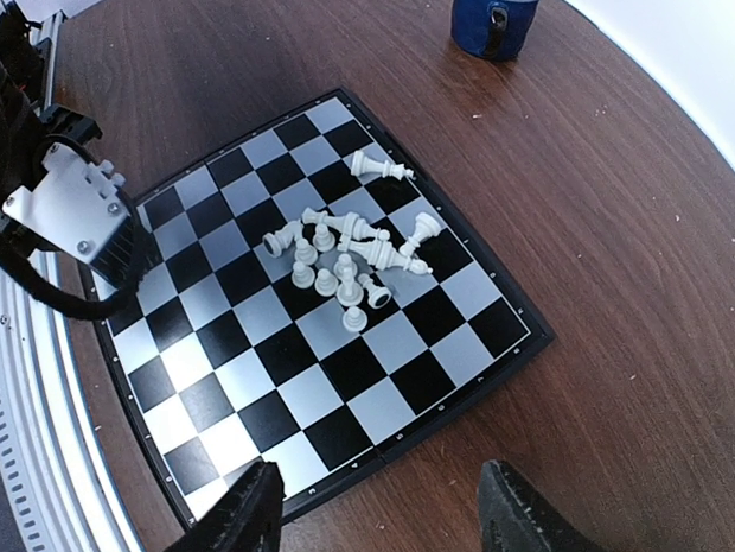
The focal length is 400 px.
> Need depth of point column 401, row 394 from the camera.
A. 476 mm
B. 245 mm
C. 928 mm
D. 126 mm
B. 245 mm
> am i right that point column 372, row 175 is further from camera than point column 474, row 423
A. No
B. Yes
B. Yes
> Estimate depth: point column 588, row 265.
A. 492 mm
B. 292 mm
B. 292 mm
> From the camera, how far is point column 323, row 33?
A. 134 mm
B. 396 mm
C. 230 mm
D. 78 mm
B. 396 mm
